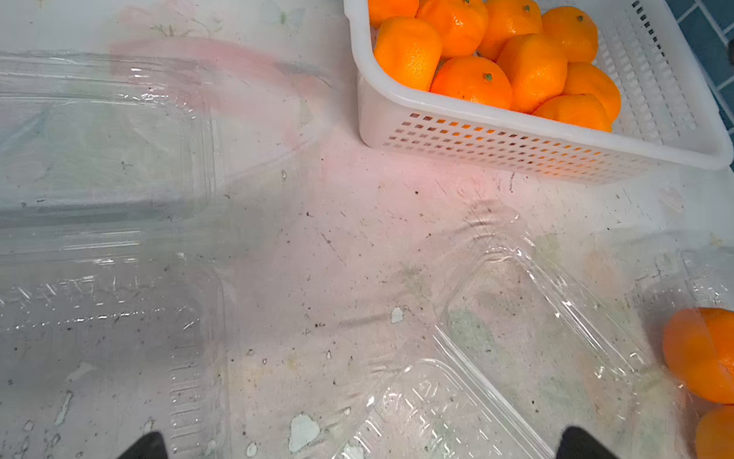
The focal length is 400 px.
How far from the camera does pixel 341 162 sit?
1.102 ft

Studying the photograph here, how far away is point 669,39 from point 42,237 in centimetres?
55.6

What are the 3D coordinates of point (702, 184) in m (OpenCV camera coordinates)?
(0.421, -0.054, 0.500)

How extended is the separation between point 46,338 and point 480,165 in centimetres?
35.4

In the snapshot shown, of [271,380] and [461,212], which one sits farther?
[461,212]

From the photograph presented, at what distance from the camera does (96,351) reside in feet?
0.773

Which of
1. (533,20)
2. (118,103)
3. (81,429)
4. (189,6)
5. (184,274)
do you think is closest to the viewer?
(81,429)

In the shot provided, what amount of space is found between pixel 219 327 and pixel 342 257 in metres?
0.097

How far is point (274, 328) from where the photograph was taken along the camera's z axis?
273mm

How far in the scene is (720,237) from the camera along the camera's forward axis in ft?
1.545

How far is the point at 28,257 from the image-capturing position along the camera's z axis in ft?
0.789

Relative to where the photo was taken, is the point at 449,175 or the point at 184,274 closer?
the point at 184,274

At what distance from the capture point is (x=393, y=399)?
0.926ft

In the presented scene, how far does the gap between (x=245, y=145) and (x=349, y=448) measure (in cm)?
21.8

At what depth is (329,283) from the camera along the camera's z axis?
0.296m

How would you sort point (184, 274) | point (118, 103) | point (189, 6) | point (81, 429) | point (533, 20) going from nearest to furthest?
point (81, 429) < point (184, 274) < point (118, 103) < point (189, 6) < point (533, 20)

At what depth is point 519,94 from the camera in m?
0.359

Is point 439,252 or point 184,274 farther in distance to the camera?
point 439,252

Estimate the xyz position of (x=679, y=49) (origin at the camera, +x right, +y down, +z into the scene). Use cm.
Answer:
(30.5, -16.5, 38.3)

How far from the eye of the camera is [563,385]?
330 millimetres

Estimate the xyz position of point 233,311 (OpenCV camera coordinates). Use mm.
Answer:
(-89, 51, 268)

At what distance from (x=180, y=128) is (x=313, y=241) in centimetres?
13.1

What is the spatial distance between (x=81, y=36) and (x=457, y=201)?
13.12 inches
